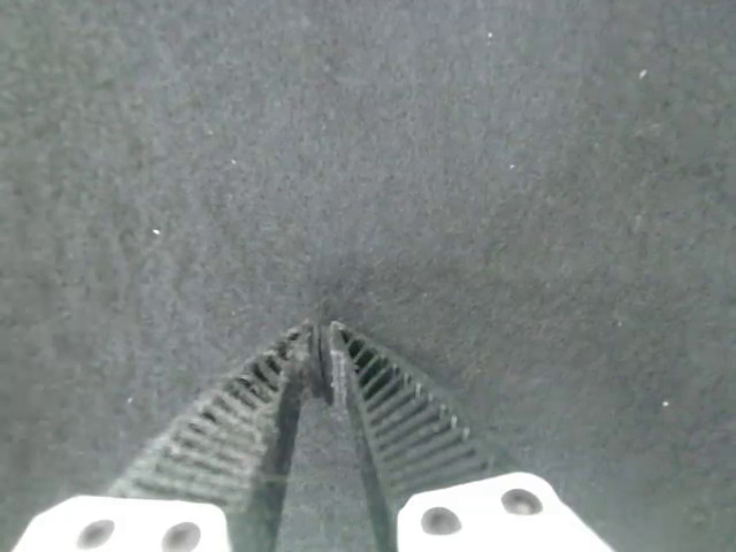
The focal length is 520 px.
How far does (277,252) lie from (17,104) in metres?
0.08

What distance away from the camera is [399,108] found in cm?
14.1

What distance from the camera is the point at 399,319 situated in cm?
15.3

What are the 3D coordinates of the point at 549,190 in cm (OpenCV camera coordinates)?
(5.2, -2.2, 14.5)

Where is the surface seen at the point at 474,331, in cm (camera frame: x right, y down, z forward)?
(3.3, 1.9, 15.3)

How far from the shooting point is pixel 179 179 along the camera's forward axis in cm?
14.5

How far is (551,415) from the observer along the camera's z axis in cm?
15.7

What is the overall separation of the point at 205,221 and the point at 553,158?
0.323 ft

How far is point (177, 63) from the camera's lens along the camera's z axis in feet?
0.46

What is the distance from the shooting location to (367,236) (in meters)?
0.15

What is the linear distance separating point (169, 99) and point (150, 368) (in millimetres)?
77

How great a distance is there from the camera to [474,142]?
143 millimetres

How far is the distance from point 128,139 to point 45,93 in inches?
0.94

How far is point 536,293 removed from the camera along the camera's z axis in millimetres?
150

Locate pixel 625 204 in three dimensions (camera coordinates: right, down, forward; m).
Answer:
(0.073, -0.018, 0.146)

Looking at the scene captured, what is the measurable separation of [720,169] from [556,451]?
9.3 cm

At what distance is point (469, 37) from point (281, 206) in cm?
6.8

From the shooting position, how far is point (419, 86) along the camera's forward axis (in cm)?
14.1
